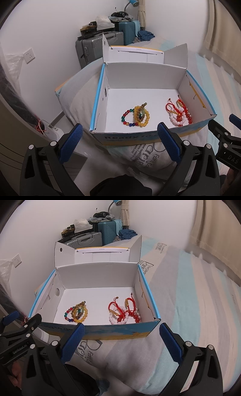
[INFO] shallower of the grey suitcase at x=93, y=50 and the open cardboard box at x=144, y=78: The open cardboard box.
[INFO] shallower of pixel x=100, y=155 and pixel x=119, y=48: Pixel x=119, y=48.
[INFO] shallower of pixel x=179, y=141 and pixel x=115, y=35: Pixel x=179, y=141.
